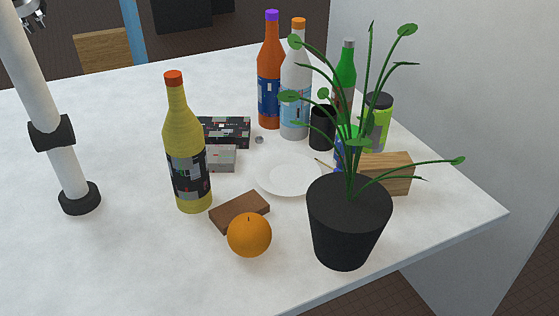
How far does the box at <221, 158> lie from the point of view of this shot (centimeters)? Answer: 93.1 centimetres.
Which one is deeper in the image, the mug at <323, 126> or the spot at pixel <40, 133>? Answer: The mug at <323, 126>.
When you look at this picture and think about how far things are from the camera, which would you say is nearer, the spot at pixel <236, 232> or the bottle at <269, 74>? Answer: The spot at pixel <236, 232>.
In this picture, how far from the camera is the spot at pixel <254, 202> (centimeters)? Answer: 83.2 centimetres.
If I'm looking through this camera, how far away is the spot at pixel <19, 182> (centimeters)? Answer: 90.4 centimetres.
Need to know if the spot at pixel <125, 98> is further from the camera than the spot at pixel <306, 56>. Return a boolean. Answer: True
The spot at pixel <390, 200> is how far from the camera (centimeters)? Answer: 68.5 centimetres.
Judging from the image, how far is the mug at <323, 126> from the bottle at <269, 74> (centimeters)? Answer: 18.1 centimetres.
